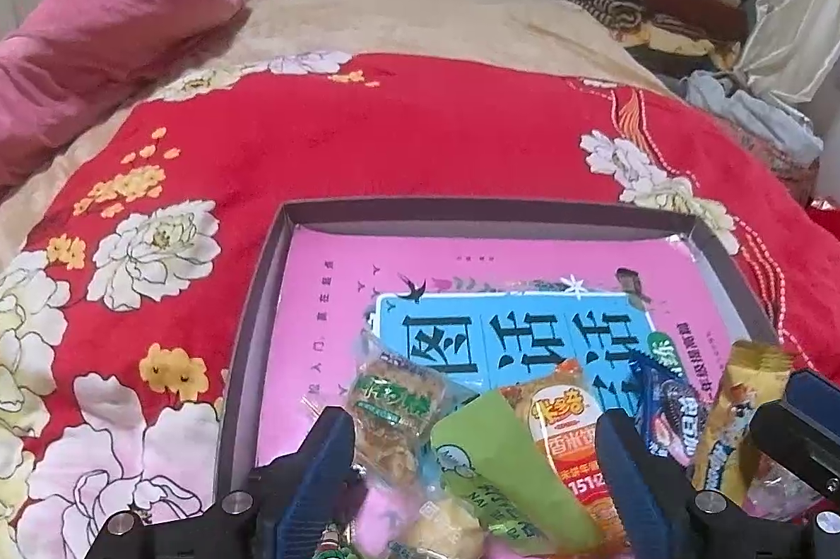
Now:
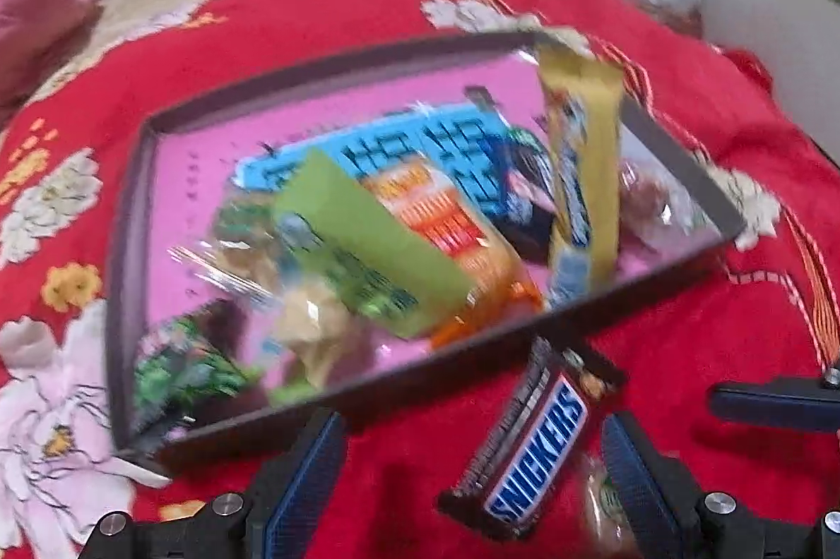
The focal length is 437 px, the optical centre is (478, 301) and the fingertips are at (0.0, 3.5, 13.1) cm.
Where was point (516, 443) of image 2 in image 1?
out of view
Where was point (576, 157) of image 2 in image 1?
[730, 448]
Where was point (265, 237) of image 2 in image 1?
[409, 427]
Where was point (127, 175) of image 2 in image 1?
[257, 270]
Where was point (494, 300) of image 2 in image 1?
[611, 548]
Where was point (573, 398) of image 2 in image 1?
out of view
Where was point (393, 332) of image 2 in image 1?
[512, 547]
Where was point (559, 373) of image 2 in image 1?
out of view
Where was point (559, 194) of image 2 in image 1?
[701, 471]
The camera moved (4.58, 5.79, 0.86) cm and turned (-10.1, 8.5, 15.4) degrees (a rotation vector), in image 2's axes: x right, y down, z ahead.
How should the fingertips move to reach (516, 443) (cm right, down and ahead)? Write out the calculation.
In image 1: out of view, so can't triangulate
Depth by eye ~ 14.5 cm
Right of the camera ~ 1.3 cm
Down from the camera ~ 4.9 cm
From the fingertips = (right, down, depth) - fingertips = (1.3, 4.9, 14.5) - (0.0, 3.5, 13.1) = (1.3, 1.4, 1.4) cm
Between the fingers? maybe
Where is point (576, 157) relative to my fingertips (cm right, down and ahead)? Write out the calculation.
In image 1: (730, 448)
Lens distortion: too large to triangulate
Depth by eye ~ 14.8 cm
Right of the camera ~ 3.5 cm
Down from the camera ~ -5.2 cm
From the fingertips = (right, down, depth) - fingertips = (3.5, -5.2, 14.8) - (0.0, 3.5, 13.1) = (3.5, -8.7, 1.7) cm
Between the fingers? no
